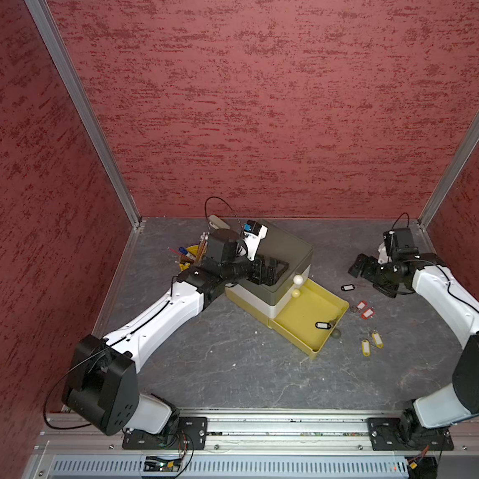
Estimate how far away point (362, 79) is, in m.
0.85
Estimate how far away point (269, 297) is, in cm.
80.1
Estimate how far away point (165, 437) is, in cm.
66.3
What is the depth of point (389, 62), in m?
0.81
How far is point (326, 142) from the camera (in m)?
1.00
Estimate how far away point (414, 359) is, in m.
0.89
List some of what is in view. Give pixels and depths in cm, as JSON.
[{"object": "white middle drawer", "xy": [249, 295], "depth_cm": 85.1}, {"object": "olive three-drawer desk organizer", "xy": [264, 302], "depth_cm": 82.9}, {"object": "aluminium front rail frame", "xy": [239, 444], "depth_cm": 74.4}, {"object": "beige eraser", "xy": [214, 221], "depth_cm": 118.4}]
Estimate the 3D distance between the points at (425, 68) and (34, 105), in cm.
100.9
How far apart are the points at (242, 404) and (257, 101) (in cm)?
85.2
